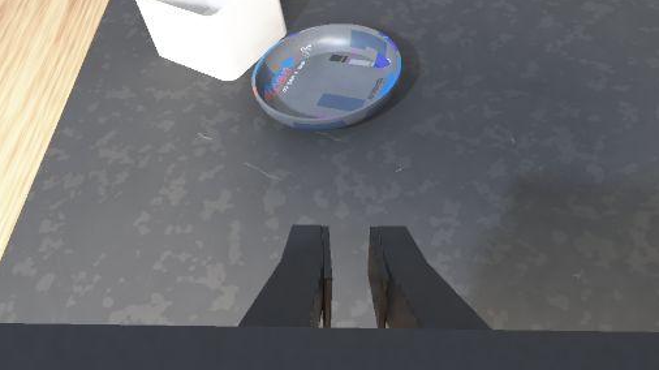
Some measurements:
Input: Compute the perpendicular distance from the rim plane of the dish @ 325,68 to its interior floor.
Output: 1.4 centimeters
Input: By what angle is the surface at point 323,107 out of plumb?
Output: 90 deg
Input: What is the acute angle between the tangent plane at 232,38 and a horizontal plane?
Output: 90 deg
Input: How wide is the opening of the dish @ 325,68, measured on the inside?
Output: 7.8 centimeters
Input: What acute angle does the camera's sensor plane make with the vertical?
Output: 48 deg
